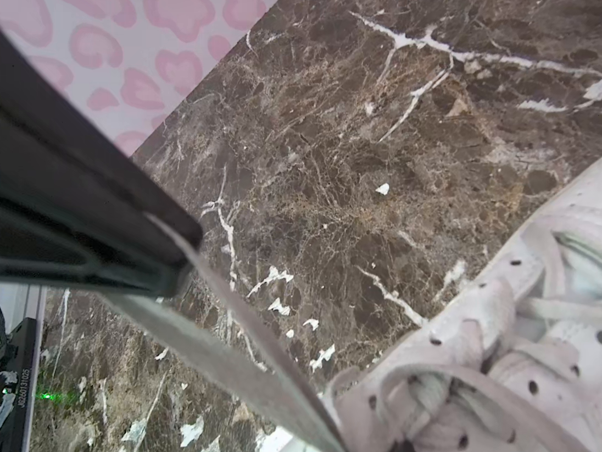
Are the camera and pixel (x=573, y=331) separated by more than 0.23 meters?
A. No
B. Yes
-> A. No
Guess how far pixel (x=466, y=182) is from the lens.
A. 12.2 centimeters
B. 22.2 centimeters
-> B. 22.2 centimeters
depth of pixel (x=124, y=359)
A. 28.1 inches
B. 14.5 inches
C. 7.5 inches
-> B. 14.5 inches
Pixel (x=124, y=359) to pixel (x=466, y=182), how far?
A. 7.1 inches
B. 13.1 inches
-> B. 13.1 inches
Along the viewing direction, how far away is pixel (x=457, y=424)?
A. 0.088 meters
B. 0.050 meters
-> A. 0.088 meters
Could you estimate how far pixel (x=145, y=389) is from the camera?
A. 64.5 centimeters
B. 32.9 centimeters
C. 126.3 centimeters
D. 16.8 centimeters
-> B. 32.9 centimeters
